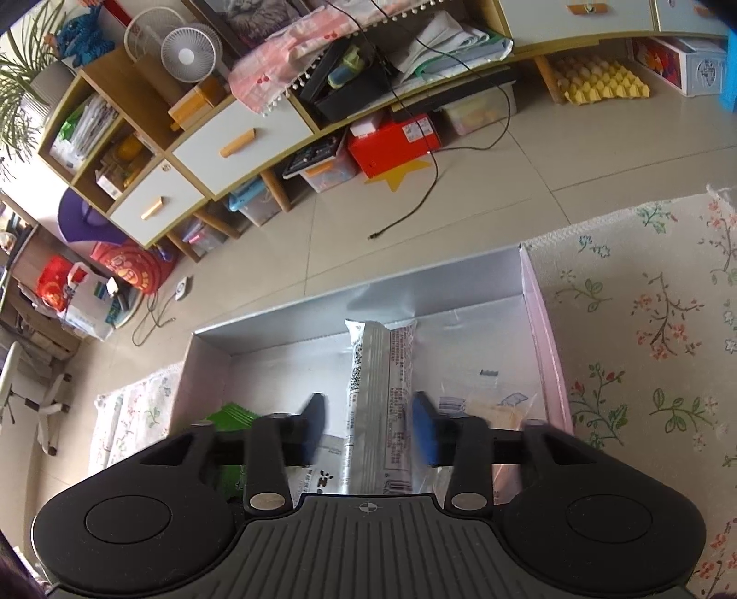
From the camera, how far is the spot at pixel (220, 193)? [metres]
About 0.905 metres
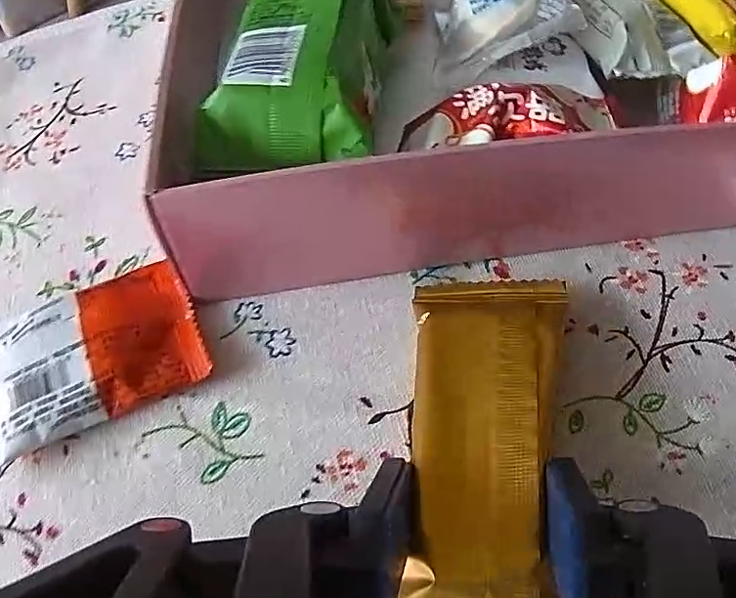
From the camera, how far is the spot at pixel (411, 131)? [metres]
About 0.225 metres
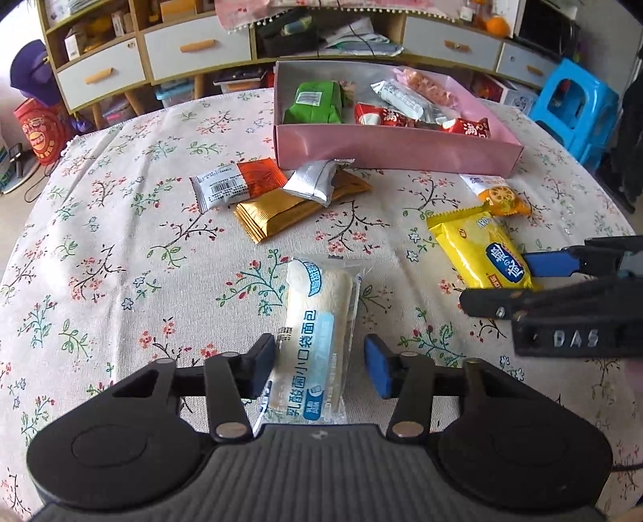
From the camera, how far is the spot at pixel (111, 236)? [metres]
About 0.208 metres
